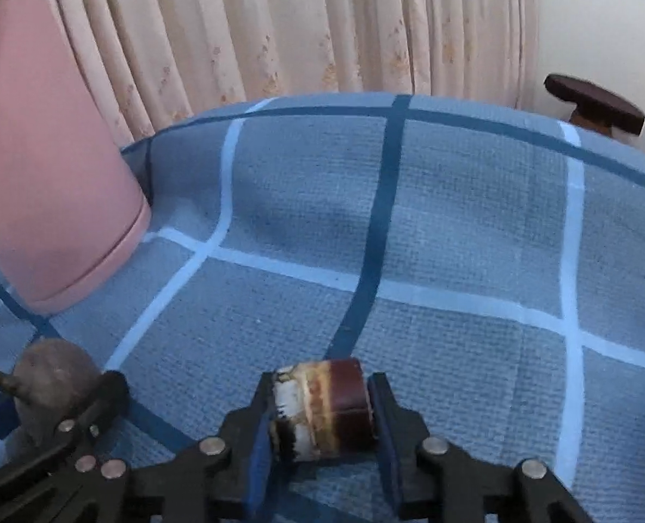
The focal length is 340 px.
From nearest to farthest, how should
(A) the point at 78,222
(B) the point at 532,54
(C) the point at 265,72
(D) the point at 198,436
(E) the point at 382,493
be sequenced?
(E) the point at 382,493, (D) the point at 198,436, (A) the point at 78,222, (C) the point at 265,72, (B) the point at 532,54

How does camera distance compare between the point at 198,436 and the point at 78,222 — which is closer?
the point at 198,436

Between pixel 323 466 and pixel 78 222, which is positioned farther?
pixel 78 222

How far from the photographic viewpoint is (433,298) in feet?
0.48

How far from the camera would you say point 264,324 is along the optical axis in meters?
0.15

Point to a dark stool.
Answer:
(595, 102)

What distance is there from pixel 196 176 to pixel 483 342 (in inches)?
8.28

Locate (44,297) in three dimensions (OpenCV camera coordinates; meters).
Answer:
(-0.199, 0.018, 0.178)

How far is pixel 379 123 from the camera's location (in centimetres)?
17.9

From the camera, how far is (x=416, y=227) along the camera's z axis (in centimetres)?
16.4

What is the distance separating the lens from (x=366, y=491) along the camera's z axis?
0.10 meters

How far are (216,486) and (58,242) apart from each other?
0.19 metres

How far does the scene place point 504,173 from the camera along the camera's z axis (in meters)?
0.15

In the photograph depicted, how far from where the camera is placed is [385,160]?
17.6 cm

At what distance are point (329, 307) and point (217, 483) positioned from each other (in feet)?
0.34

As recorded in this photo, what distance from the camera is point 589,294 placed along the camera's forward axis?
13.0cm

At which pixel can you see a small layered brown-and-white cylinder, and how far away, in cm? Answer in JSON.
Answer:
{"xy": [323, 409], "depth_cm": 9.3}

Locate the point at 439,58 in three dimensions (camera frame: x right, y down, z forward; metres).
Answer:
(0.488, -0.876, 1.167)

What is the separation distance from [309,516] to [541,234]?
166 mm
